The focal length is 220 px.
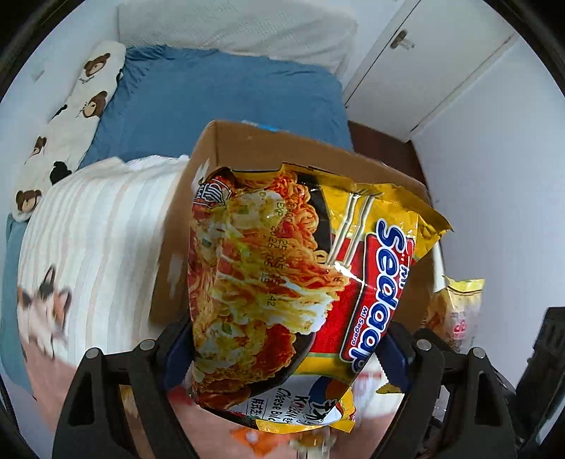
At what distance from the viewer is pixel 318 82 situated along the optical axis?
999mm

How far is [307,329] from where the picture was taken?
0.079 meters

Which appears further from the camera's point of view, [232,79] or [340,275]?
[232,79]

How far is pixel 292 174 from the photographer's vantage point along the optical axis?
8.6cm

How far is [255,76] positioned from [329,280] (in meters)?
1.218

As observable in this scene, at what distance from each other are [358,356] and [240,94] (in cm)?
109.1

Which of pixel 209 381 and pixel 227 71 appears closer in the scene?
pixel 209 381

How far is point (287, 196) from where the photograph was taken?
0.083 m

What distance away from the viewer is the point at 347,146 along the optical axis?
896 millimetres

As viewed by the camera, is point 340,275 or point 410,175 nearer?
point 340,275

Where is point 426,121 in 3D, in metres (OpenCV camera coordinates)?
(1.390, -1.164, 1.548)

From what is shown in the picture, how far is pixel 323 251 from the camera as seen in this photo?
0.257ft

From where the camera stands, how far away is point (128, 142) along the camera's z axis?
2.110 ft

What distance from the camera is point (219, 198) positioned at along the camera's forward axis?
8.9 cm

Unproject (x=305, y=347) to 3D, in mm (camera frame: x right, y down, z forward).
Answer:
(8, 42, 78)

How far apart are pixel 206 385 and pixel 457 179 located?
2.123m

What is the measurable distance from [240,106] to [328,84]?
0.592m

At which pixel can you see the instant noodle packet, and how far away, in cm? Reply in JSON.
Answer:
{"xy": [300, 275], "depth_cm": 7.9}
